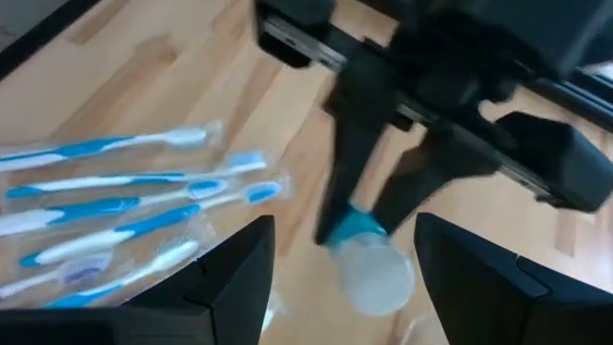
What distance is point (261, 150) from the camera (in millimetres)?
316

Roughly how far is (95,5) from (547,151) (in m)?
0.397

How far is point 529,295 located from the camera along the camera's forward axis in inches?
2.35

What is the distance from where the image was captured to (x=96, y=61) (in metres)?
0.320

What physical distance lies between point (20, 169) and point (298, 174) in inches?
8.28

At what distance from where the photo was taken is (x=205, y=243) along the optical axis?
0.270 m

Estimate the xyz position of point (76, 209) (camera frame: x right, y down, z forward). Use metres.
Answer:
(-0.166, 0.027, 0.260)

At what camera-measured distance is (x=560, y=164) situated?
0.159m

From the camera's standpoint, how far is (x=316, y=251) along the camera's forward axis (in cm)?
29.0

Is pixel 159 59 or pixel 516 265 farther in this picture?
pixel 159 59

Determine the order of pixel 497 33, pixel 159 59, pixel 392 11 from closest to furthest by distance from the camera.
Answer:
1. pixel 497 33
2. pixel 159 59
3. pixel 392 11

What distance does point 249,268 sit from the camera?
7.7 centimetres

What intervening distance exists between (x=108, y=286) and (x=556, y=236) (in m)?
0.403

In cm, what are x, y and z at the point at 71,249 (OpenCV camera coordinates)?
(-16.2, 5.3, 24.8)

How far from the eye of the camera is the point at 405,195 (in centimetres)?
16.4

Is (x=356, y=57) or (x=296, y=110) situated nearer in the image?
(x=356, y=57)

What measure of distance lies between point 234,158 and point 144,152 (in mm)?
71

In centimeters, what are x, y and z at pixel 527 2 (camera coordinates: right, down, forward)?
(7.5, -5.8, 11.7)

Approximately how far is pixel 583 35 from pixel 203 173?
25.4cm

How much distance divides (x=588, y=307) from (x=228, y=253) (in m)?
0.065

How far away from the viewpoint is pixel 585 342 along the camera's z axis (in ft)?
0.158

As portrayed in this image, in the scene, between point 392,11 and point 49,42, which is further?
point 392,11

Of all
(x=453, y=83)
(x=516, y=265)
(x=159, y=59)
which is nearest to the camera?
(x=516, y=265)
